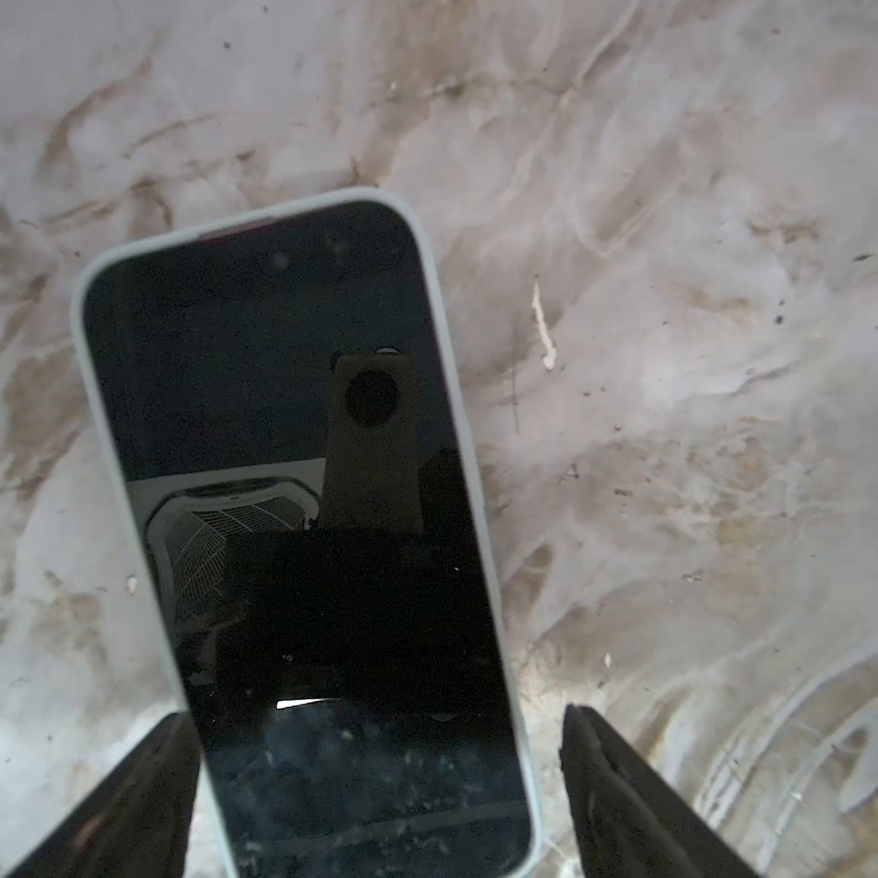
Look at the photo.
> I'd like the distance from the camera to the phone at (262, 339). A rough figure will do.
Approximately 4 inches.
> how much left or right till im lined up with the phone
A rough figure will do.
1 inch left.
